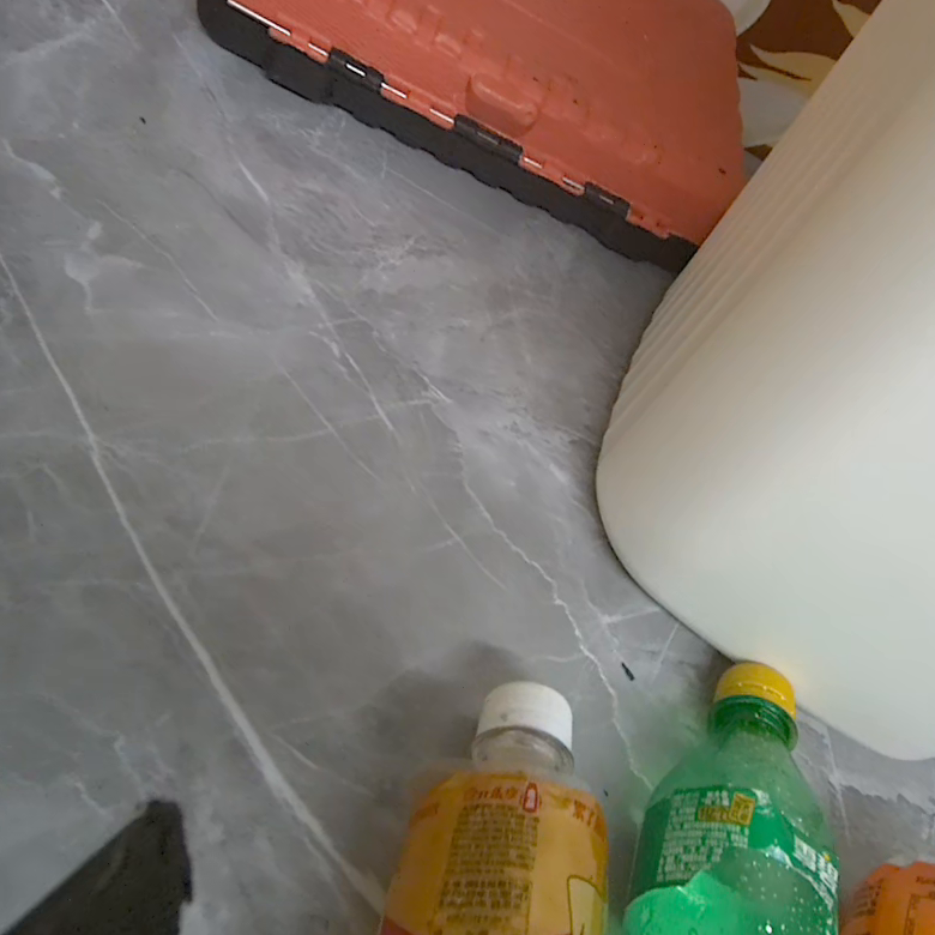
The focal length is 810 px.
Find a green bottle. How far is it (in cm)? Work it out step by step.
Position in the image: (730, 921)
Opposite edges: (632, 893), (834, 915)
Size in pixels = sqrt((834 - 632)**2 + (915 - 893)**2) = 203 px
Real size ~ 5.8 cm
Distance = focal length * real size / size in pixels = 810 * 5.8 / 203 = 23.1 cm
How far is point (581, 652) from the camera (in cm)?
30.1
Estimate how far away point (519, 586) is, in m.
0.301
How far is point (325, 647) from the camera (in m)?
0.257
